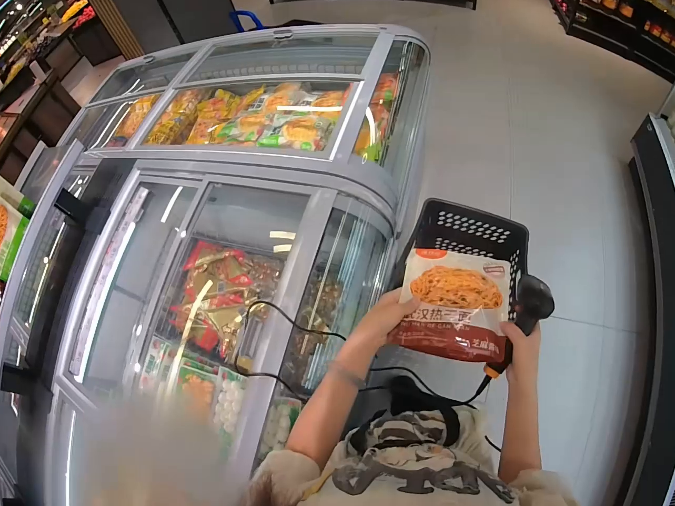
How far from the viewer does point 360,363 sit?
41.8cm

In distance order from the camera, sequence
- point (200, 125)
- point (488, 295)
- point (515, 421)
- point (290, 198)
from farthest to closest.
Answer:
point (200, 125) → point (290, 198) → point (488, 295) → point (515, 421)

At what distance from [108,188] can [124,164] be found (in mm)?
96

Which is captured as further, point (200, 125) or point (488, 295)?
point (200, 125)

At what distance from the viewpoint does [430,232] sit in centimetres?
121.4

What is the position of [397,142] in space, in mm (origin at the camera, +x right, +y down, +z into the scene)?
(189, -351, 977)

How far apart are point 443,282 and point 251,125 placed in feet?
3.292

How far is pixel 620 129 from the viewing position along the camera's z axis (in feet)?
4.630

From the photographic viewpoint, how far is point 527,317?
1.290 feet

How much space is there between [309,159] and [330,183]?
0.091m

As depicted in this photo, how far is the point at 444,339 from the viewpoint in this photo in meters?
0.411

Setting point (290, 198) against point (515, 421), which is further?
point (290, 198)

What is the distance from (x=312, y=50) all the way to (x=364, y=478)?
157.2 centimetres

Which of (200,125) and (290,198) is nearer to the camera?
(290,198)

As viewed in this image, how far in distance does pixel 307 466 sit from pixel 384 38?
115.7 centimetres

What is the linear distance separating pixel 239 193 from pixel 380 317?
0.518m

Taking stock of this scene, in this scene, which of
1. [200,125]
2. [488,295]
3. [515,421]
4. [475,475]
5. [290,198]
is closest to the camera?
[475,475]

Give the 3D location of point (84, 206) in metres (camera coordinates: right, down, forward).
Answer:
(-0.759, -0.142, 0.739)

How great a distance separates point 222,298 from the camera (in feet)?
3.550

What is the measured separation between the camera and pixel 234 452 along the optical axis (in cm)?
51.9

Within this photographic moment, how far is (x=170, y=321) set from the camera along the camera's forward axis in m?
1.080

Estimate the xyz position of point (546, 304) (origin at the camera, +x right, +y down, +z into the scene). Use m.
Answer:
(0.297, 0.072, 0.388)

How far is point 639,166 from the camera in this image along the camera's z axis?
127.9 centimetres
